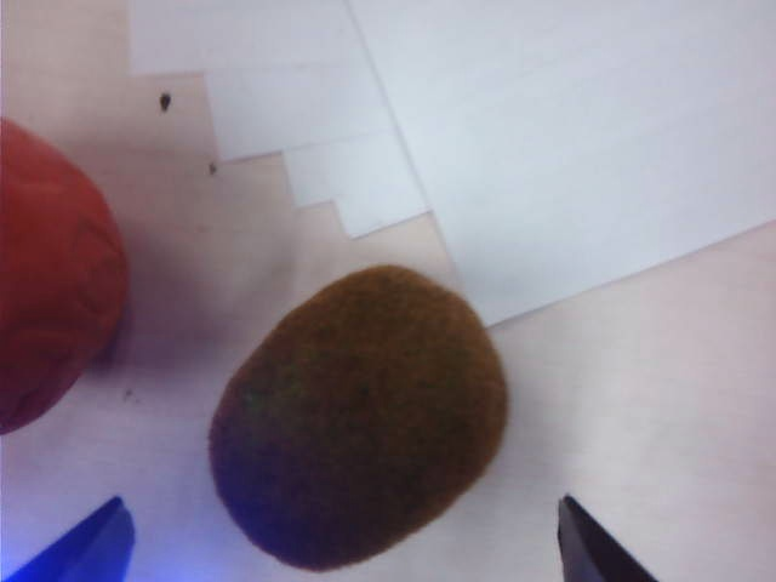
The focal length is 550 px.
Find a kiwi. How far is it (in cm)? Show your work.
Location: (361, 417)
Opposite edges: (284, 318), (428, 521)
Span in pixels = √((428 - 284)² + (521 - 318)²) = 249 px
Real span ≈ 5.1 cm
Depth = focal length · real span / span in pixels = 550 · 5.1 / 249 = 11.3 cm
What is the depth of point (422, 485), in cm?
10.8
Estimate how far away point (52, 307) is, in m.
0.110
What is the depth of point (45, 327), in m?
0.109
